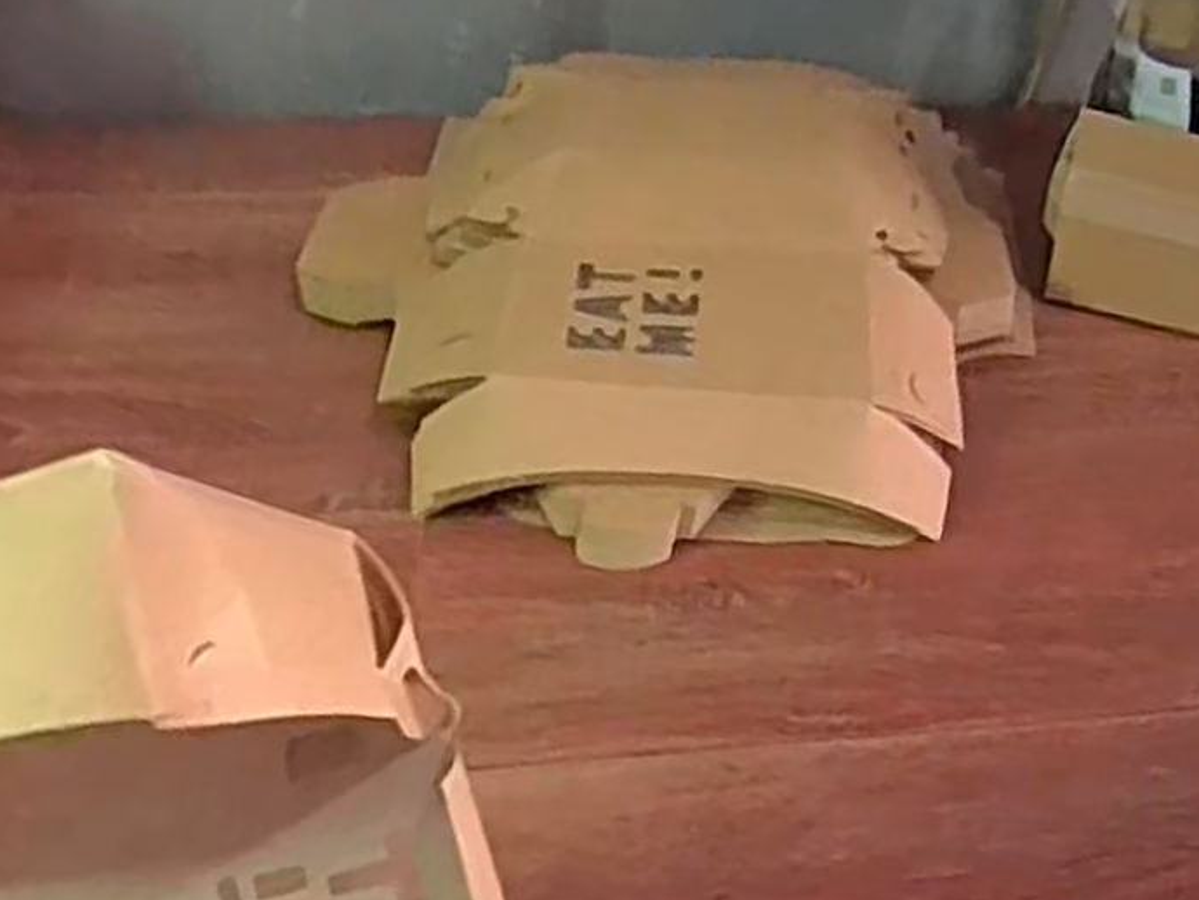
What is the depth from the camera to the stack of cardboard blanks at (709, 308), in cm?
59.1
